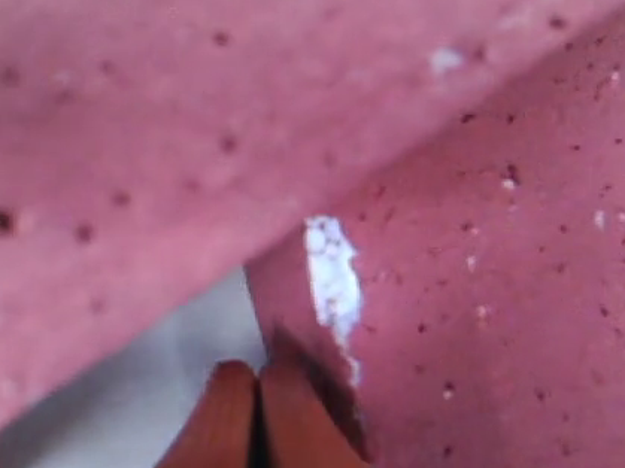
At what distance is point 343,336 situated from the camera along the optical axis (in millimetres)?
104

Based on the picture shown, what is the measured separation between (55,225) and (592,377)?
97 millimetres

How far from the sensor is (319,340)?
0.357 feet

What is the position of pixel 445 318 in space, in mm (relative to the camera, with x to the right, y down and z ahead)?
(19, 12, 110)

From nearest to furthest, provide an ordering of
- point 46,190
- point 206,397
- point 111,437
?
point 46,190 < point 206,397 < point 111,437

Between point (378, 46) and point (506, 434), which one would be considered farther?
point (506, 434)

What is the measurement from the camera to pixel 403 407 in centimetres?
10.7

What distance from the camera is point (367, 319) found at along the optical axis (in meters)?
0.10

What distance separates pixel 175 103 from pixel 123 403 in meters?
0.11

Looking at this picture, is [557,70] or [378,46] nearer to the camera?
[378,46]

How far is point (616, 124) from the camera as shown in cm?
12.3

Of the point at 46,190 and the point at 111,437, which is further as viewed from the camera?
the point at 111,437

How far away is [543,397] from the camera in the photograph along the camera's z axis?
0.12 m

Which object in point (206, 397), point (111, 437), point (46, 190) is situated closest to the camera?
point (46, 190)

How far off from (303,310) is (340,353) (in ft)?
0.04

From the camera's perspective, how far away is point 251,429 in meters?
0.10

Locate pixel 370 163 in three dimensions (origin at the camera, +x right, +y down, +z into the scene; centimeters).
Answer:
(0.4, -0.5, 5.5)

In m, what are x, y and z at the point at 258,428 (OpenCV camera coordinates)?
(-0.007, 0.026, 0.099)

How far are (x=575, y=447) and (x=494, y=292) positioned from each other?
28mm

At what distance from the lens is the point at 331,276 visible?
0.342ft

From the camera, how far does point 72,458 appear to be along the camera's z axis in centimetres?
13.8

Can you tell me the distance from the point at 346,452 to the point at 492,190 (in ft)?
0.15

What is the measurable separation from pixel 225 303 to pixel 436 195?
5.8 cm
